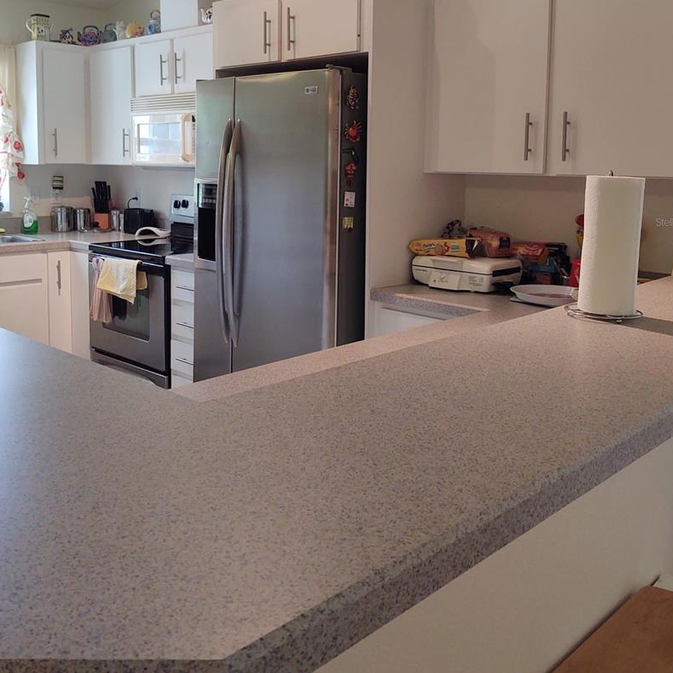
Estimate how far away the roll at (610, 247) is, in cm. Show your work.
Edges: (615, 176), (606, 318)
Actual span ≈ 29.7 cm
Apparent span = √((615 - 606)² + (318 - 176)²) = 142 px
Focal length ≈ 790 px
Depth = focal length × actual span / apparent span = 790 × 29.7 / 142 = 165.2 cm
